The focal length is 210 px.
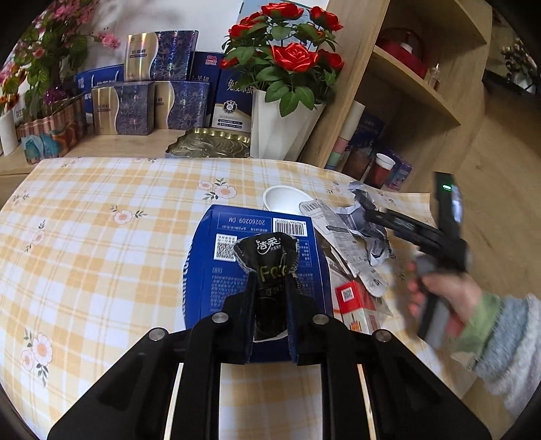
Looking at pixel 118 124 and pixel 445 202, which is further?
pixel 118 124

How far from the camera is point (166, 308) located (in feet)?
0.620

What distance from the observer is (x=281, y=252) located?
0.399ft

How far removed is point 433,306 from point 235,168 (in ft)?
1.375

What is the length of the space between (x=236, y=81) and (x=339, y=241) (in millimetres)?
569

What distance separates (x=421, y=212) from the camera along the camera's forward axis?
1.852ft

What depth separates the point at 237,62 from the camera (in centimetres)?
36.2

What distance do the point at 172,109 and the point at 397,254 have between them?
2.306 feet

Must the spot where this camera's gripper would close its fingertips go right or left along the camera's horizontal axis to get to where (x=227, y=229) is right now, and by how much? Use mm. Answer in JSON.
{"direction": "left", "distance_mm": 41}

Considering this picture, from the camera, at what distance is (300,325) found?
70 mm

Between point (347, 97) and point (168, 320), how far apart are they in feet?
1.606

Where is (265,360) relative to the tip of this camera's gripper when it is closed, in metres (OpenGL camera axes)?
(-0.002, -0.075, -0.013)

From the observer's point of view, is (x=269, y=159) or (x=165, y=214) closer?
(x=165, y=214)

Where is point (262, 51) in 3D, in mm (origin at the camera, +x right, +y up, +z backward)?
(-11, 317, -282)

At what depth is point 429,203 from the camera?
585mm

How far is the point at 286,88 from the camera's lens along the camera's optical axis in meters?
0.312

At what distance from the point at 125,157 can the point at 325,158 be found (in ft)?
1.501

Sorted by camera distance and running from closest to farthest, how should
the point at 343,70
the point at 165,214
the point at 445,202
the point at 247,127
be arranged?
1. the point at 445,202
2. the point at 165,214
3. the point at 343,70
4. the point at 247,127

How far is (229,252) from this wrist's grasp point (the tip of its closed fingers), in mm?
71

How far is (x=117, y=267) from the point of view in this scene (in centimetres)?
19.9

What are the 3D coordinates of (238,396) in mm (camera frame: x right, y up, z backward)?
(-29, -160, -145)

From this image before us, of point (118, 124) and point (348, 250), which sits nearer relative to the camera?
point (348, 250)

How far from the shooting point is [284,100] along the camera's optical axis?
1.027 ft

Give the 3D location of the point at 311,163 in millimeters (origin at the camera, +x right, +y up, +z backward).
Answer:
(109, 156, -504)

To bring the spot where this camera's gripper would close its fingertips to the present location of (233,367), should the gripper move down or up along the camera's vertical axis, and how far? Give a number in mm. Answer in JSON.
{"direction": "down", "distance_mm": 103}

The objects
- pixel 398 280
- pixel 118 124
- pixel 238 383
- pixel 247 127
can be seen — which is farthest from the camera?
pixel 247 127

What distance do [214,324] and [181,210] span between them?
0.858 ft
